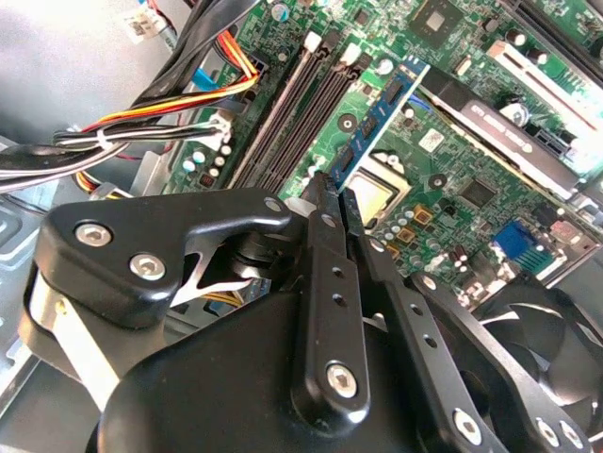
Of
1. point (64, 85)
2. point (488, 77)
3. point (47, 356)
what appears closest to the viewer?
point (47, 356)

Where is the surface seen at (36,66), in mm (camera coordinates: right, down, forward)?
(-165, -98, 230)

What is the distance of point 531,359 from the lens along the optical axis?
7.97 inches

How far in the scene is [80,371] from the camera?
0.07 m

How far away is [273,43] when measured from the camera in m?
0.21

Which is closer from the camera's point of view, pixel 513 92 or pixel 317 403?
pixel 317 403

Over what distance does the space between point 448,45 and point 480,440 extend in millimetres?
204

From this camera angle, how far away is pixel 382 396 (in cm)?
7.4

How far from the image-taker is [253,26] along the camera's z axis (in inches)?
7.97

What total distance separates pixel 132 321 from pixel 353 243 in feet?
0.26

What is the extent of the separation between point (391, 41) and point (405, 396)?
191 millimetres

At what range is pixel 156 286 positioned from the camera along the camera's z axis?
0.07 m

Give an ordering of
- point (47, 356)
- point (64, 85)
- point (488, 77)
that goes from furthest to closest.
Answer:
point (64, 85), point (488, 77), point (47, 356)

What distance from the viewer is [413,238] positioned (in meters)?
0.28

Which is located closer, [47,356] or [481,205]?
[47,356]

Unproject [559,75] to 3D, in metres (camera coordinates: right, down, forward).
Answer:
(0.148, -0.085, 0.212)

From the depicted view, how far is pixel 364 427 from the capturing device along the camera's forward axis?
0.07 metres

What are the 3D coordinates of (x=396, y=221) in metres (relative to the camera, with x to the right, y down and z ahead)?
(0.069, -0.002, 0.268)

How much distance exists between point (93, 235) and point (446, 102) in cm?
14.2

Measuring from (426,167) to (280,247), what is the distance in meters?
0.17

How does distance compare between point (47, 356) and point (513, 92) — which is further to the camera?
point (513, 92)

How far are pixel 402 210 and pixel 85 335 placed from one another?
0.23 meters

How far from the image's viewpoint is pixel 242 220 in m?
0.10
